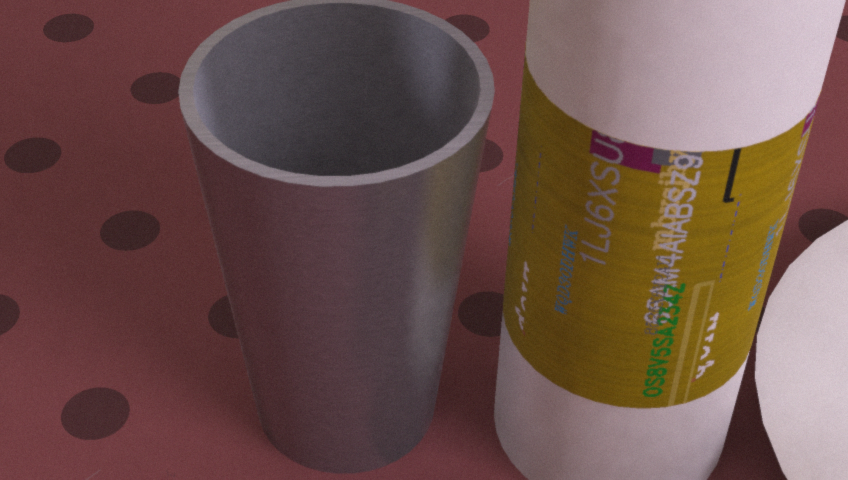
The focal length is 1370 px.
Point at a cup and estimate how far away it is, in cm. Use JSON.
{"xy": [339, 245], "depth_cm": 27.7}
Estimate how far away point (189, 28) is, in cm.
48.2
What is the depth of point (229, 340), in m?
0.375
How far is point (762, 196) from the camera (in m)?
0.271
